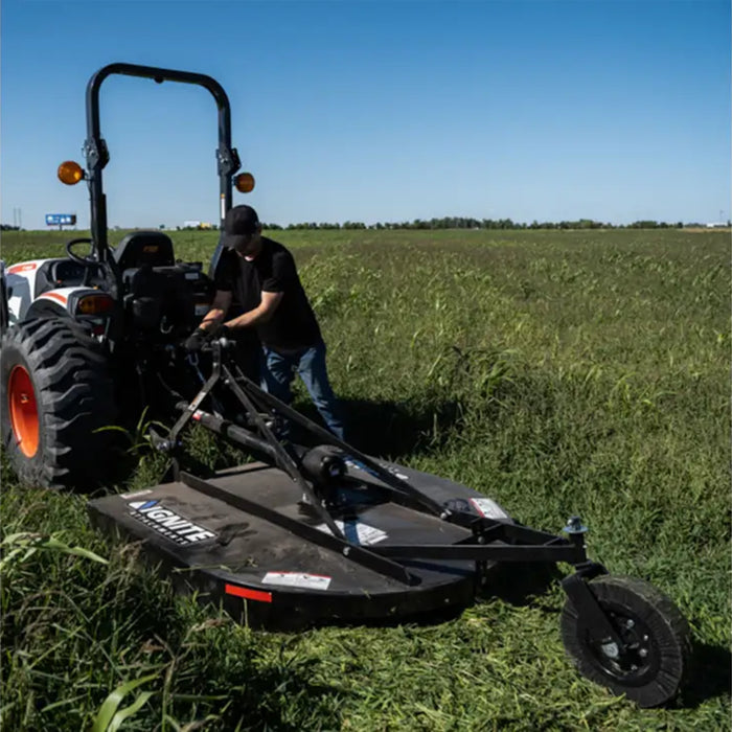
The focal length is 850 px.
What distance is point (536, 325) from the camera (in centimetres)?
976

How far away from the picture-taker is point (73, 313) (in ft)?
15.6

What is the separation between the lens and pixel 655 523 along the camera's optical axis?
4.40m

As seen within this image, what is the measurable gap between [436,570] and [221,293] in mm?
2562

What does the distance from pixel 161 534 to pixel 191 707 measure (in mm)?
1381

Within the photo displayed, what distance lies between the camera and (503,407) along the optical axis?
19.0 ft

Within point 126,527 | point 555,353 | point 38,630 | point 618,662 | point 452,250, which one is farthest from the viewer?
point 452,250

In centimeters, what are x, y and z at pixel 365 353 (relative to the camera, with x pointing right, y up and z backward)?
(0, 11, -760)

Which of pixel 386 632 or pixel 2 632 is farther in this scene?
pixel 386 632

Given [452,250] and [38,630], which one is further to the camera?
[452,250]

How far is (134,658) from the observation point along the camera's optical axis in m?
2.56

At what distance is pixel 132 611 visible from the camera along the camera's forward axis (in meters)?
2.81

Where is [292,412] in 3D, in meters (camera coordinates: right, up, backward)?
(-0.34, -0.21, -3.90)

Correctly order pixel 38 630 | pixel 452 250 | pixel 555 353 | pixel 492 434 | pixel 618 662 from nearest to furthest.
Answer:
pixel 38 630
pixel 618 662
pixel 492 434
pixel 555 353
pixel 452 250

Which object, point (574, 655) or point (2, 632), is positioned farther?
point (574, 655)

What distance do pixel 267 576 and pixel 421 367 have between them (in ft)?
11.9

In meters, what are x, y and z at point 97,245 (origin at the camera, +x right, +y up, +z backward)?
(-1.57, 0.71, -4.96)

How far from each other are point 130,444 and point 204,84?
2.35 meters

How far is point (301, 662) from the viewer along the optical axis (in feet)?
10.0

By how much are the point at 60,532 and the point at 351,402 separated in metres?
3.48

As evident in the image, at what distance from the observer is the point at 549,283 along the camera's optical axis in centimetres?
1480

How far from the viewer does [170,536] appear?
12.2 ft

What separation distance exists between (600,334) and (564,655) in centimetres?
644
